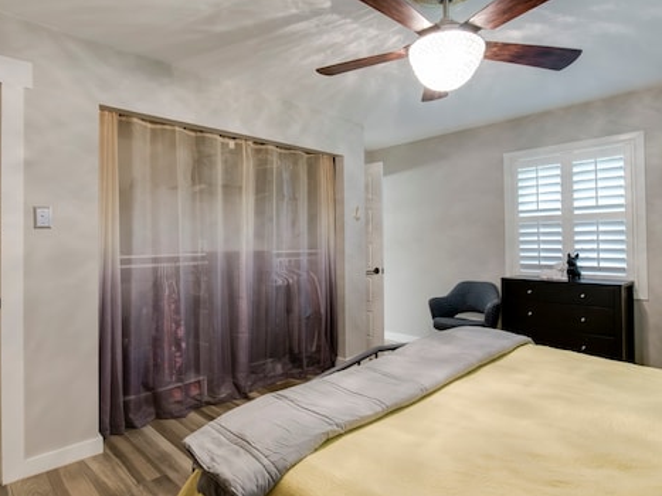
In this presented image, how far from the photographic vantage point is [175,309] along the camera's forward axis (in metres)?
3.00

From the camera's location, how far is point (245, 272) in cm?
334

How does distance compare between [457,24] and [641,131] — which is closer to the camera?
[457,24]

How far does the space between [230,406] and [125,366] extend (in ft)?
2.60

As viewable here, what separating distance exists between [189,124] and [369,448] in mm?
2489

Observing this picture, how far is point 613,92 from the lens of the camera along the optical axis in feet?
10.5

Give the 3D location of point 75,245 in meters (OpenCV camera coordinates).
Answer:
(-1.45, -0.02, 2.38)

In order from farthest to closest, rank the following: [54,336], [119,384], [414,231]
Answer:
[414,231] → [119,384] → [54,336]

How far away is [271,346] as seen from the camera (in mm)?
3578

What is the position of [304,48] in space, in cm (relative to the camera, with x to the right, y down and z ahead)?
(-16, -123, 247)

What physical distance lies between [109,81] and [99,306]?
1.40 m

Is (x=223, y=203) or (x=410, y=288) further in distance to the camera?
(x=410, y=288)

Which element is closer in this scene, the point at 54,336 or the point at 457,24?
the point at 457,24

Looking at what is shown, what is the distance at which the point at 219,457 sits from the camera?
3.84ft

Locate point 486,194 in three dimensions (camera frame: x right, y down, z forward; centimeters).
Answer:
(160, -55, 410)

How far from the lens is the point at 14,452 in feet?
7.18

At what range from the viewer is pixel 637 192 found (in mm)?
3199

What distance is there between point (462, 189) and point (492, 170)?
362 millimetres

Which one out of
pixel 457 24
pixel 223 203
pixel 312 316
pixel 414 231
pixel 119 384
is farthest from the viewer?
pixel 414 231

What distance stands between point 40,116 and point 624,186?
415cm

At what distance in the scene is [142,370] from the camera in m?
2.90

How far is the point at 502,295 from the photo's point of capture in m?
3.57

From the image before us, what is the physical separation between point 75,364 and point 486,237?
11.7 ft
